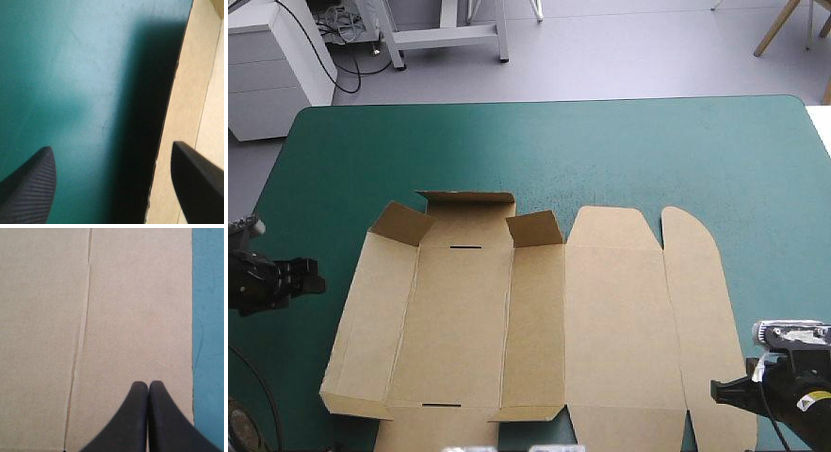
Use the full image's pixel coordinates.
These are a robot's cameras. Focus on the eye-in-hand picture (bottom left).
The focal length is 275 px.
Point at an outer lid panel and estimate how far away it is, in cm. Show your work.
Position in the image: (132, 308)
Opposite edges: (86, 331), (191, 331)
Apparent size = 191 − 86 = 105 px
Physical size ≈ 9.5 cm
Distance from the camera = focal length × physical size / apparent size = 275 × 9.5 / 105 = 24.9 cm
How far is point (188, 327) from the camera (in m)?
0.250
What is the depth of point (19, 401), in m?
0.233
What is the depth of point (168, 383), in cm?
23.6
